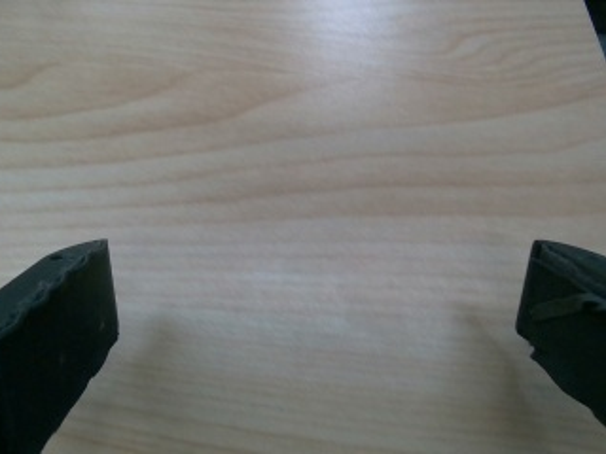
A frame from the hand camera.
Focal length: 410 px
Which is further into the scene, pixel [48, 173] or pixel [451, 424]? Answer: Pixel [48, 173].
Which is further into the scene, pixel [362, 210] or pixel [406, 67]? Answer: Pixel [406, 67].
From this vantage point, how far off is pixel [372, 388] in meters? Answer: Roughly 0.100 meters.
